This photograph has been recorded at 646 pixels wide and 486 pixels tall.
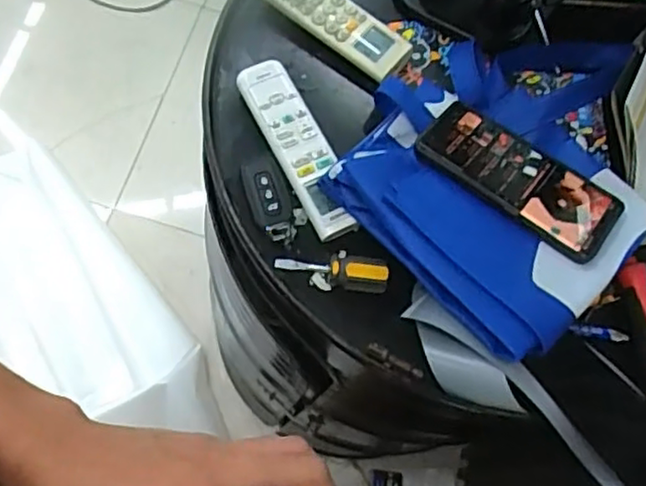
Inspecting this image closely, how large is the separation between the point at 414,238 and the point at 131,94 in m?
1.313

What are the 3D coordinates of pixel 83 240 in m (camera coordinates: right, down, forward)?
(-0.578, -0.006, 1.557)

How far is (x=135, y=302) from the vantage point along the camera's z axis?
5.100ft

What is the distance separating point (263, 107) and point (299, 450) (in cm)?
33.5

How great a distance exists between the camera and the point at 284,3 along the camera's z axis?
61.2 centimetres

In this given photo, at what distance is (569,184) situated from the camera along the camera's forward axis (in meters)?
0.562

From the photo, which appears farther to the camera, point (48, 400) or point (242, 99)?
point (242, 99)

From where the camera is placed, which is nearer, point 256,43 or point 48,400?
point 48,400

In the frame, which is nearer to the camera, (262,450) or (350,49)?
(262,450)

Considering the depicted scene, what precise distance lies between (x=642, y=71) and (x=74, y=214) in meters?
1.325

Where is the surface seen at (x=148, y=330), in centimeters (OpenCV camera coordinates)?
(-41.5, 20.6, 155.3)

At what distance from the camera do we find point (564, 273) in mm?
528

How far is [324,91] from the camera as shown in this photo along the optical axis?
62.8cm

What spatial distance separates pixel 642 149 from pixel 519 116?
0.141m

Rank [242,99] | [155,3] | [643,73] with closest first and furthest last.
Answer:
[643,73] → [242,99] → [155,3]

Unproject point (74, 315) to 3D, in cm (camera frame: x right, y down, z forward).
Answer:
(-60.8, 17.6, 158.5)

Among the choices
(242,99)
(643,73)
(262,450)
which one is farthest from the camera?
(242,99)

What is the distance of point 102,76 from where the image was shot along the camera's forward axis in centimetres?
163.2

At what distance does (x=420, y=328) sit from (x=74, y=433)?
29.6 centimetres

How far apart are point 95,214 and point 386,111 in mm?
1111

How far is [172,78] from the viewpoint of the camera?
1.636 meters

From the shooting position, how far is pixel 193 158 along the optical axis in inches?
63.73

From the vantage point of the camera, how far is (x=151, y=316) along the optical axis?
1.550 metres
